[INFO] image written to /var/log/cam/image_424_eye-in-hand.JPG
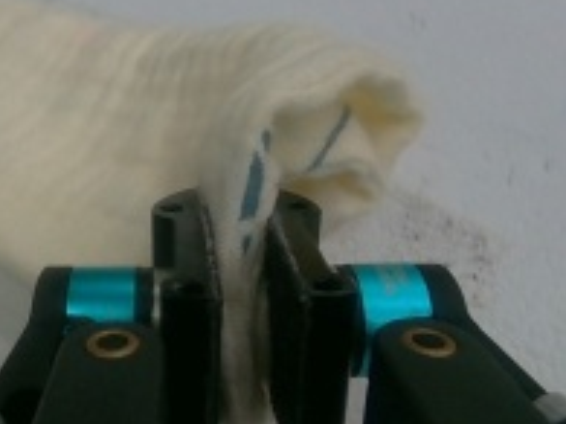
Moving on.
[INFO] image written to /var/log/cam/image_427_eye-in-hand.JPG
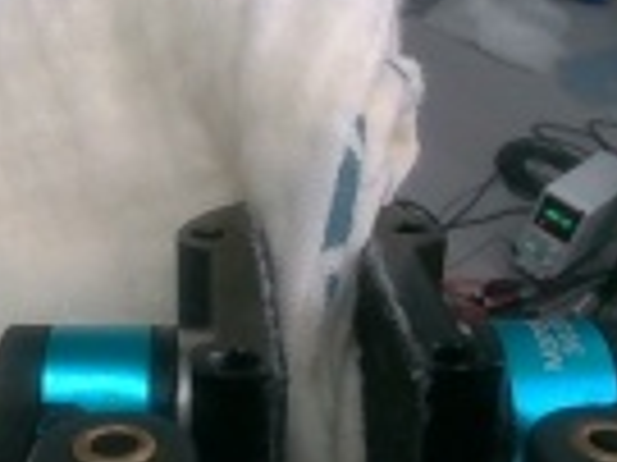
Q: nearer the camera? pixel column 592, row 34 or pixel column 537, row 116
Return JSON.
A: {"value": "pixel column 537, row 116"}
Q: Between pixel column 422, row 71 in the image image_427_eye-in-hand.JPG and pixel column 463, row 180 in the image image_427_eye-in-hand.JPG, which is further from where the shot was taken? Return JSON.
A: {"value": "pixel column 422, row 71 in the image image_427_eye-in-hand.JPG"}
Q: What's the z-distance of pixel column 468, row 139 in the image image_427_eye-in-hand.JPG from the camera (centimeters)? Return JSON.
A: {"value_cm": 201.9}
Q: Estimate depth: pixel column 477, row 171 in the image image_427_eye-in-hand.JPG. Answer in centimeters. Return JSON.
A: {"value_cm": 192.3}
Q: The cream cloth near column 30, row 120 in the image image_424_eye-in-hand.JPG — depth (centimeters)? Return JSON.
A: {"value_cm": 15.7}
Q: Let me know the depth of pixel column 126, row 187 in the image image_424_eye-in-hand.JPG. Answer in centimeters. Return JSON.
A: {"value_cm": 14.0}
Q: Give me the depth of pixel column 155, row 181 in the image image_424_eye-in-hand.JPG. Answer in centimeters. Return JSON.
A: {"value_cm": 13.9}
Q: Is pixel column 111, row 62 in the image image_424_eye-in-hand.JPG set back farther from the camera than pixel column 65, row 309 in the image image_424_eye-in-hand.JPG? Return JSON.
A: {"value": true}
